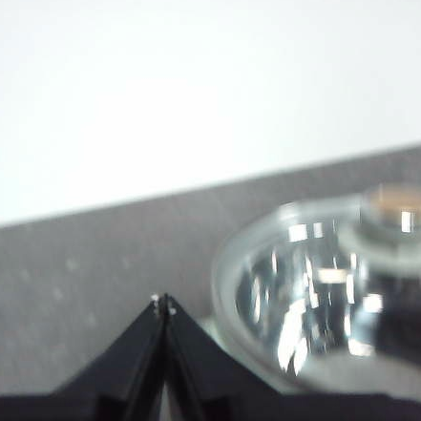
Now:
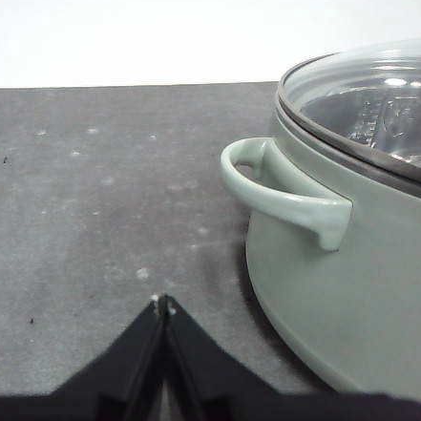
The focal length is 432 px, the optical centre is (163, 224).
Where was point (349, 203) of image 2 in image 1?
hidden
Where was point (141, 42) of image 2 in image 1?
[105, 171]
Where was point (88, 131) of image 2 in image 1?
[67, 266]
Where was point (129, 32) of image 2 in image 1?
[93, 165]
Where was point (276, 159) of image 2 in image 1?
hidden
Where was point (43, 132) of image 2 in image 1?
[26, 274]
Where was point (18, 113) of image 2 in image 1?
[2, 255]
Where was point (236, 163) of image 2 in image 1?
hidden
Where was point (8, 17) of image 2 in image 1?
out of view
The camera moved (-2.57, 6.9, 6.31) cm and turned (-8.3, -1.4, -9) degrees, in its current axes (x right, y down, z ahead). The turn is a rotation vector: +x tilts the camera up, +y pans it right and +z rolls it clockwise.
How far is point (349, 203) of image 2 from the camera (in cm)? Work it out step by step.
Same point in image 1: hidden, so can't triangulate
Estimated depth: about 17.5 cm
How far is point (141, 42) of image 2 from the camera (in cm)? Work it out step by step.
Same point in image 1: (105, 171)
Lens distortion: small
Without the rotation = (105, 171) rotated by (8.3, 1.4, 9) degrees = (128, 98)
Disparity in y = 98 - 42 = 56 px
Pixels from centre = 98 - 224 = -126 px
Depth = (focal length * move down - pixels from centre * move ahead) / disparity = (432 * 6.9 - (-126) * 6.31) / 56 = (2980.8 - (-795.06)) / 56 = 3775.86 / 56 = 67.4 cm
